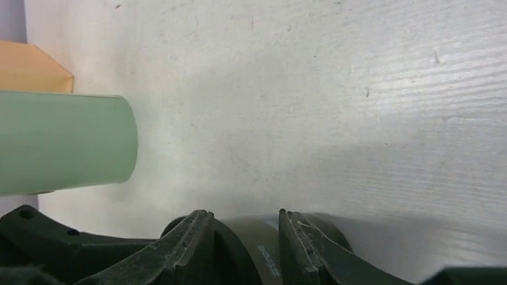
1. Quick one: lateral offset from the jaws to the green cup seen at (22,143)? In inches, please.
7.9 in left.
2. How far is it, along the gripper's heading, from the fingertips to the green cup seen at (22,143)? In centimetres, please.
The green cup seen at (22,143): 13.7 cm.
